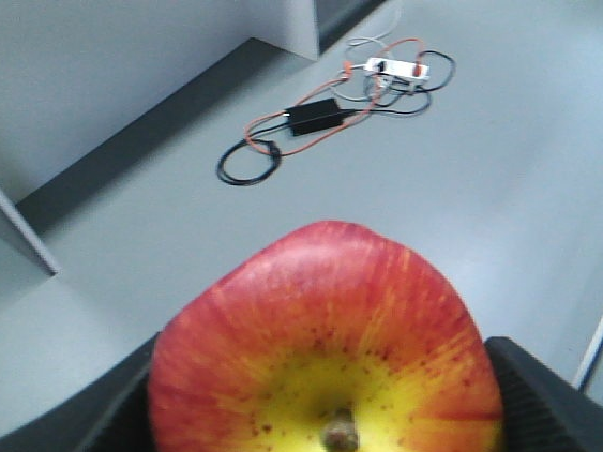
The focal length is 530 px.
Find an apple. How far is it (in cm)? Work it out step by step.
Position in the image: (323, 385)
Endpoints: (152, 367), (491, 367)
Apparent size = 491 - 152 = 339 px
Physical size ≈ 6.1 cm
Depth = focal length · physical size / apparent size = 530 · 6.1 / 339 = 9.5 cm
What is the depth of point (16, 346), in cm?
126.9
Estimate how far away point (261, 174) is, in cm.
160.6
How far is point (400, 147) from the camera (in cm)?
166.2
